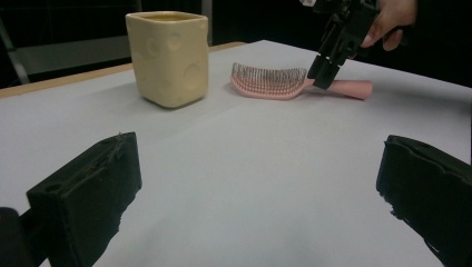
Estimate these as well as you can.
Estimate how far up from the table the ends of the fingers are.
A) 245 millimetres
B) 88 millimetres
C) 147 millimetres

B) 88 millimetres

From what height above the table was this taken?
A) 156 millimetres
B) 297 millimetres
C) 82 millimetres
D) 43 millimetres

A) 156 millimetres

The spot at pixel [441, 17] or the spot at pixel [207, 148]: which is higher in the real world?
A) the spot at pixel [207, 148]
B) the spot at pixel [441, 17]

B) the spot at pixel [441, 17]

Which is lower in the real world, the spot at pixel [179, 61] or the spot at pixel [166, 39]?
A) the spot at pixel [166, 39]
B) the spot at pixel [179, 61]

B) the spot at pixel [179, 61]

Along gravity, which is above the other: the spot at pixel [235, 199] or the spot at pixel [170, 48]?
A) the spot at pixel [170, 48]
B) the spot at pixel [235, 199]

A) the spot at pixel [170, 48]

